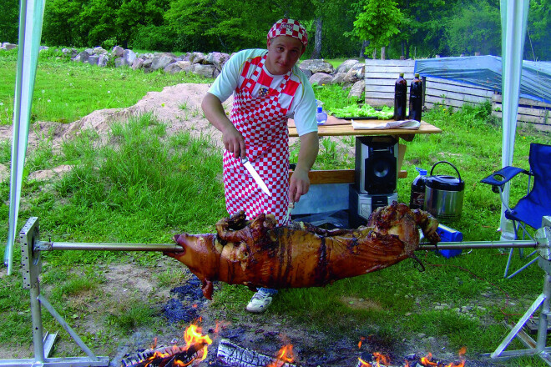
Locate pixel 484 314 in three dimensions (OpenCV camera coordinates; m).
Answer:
(1.56, 0.97, 3.30)

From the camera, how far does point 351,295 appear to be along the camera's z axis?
3529 mm

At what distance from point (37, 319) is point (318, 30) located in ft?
22.7

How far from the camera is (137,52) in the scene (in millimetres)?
20016

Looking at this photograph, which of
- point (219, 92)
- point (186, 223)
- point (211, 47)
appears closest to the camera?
point (219, 92)

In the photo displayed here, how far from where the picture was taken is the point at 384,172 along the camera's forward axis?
4824mm

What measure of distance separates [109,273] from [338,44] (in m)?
9.81

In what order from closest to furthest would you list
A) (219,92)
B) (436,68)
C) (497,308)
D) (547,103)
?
(219,92), (497,308), (547,103), (436,68)

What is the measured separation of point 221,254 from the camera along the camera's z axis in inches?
89.4

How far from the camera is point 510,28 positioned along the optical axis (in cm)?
376

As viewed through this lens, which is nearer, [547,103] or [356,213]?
[356,213]

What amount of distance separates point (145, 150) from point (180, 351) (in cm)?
349

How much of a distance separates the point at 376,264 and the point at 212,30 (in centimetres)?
1190

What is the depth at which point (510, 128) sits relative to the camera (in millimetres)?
4004

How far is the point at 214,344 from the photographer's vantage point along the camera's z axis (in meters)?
2.87

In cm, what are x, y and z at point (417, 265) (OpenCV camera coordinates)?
(128, 74, 397)

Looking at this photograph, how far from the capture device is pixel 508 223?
14.0 feet

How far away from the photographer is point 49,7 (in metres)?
25.5

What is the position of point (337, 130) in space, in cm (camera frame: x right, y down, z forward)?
(61, -52, 434)

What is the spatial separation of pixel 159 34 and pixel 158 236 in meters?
17.3

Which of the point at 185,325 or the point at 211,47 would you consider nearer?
the point at 185,325

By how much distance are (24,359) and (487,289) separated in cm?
340
